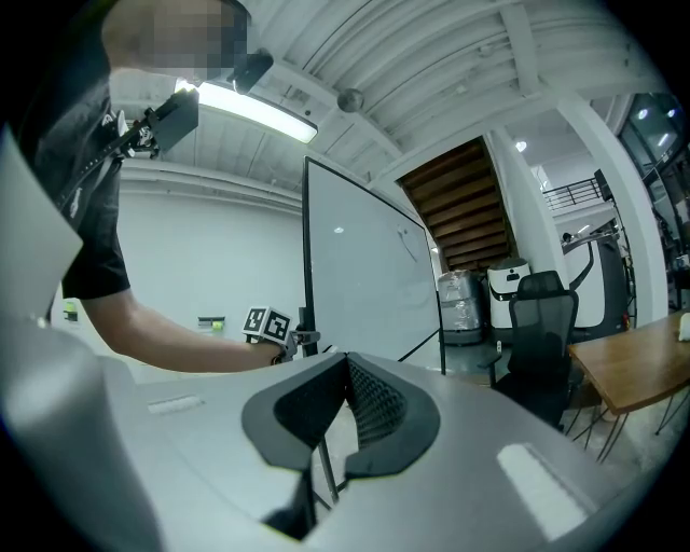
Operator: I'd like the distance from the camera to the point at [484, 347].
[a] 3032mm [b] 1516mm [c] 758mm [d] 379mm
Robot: b
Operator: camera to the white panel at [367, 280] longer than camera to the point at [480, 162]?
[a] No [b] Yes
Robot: a
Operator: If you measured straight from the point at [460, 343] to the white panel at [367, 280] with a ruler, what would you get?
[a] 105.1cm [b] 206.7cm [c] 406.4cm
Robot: b
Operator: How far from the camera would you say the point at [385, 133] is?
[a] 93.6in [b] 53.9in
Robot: b
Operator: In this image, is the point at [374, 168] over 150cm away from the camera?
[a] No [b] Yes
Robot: b
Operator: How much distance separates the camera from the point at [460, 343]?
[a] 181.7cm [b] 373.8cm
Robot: a
